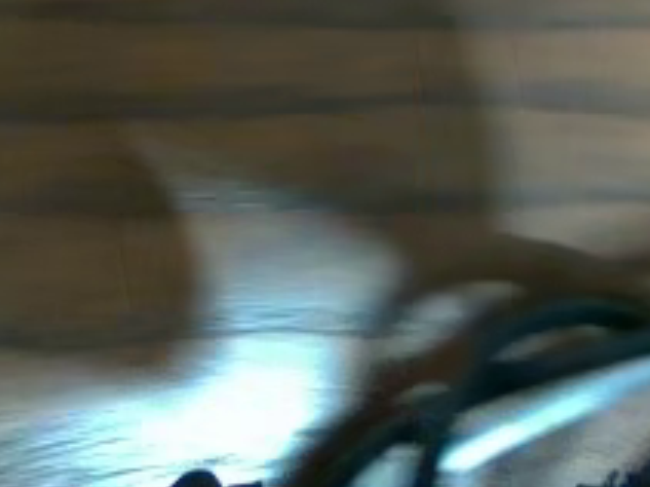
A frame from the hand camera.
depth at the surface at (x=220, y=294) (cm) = 11.4
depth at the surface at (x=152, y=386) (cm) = 11.5
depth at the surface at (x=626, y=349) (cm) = 12.0
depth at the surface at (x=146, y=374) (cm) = 11.5
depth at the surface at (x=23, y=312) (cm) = 11.0
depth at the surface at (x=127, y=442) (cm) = 11.7
